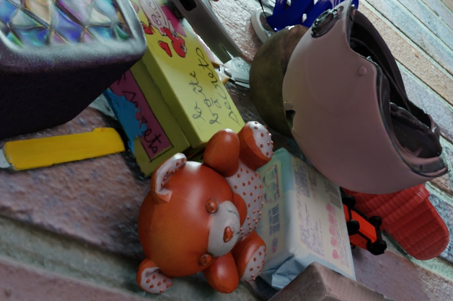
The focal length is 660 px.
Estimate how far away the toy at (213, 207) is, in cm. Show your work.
Edge pixels: (220, 130), (220, 292)
Physical size ≈ 15.3 cm
Size in the image = 292 - 130 = 162 px
Depth = focal length * physical size / size in the image = 660 * 15.3 / 162 = 62.3 cm
